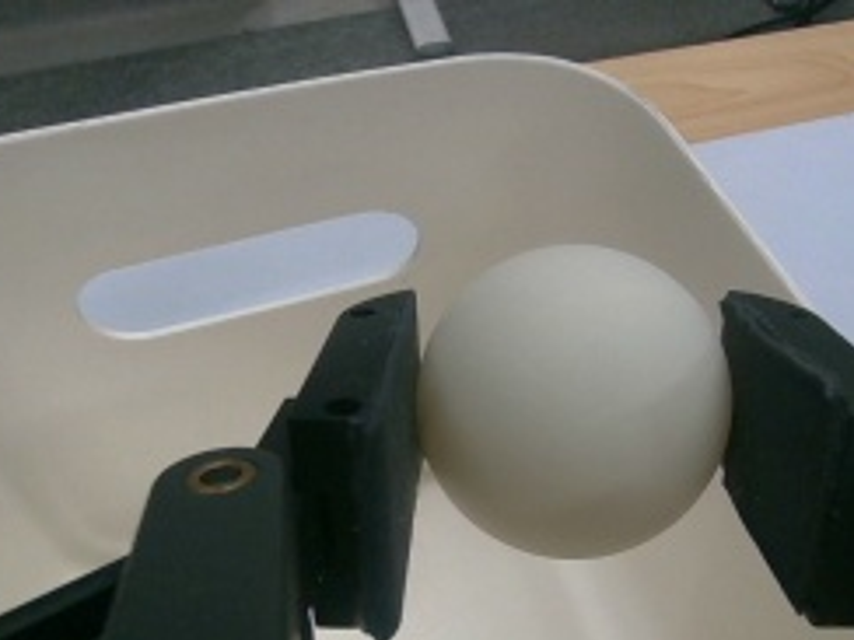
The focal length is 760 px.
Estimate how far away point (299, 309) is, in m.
0.201
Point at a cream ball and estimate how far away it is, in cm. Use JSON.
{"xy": [575, 400], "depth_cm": 9.9}
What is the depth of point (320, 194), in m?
0.174
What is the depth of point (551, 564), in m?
0.256
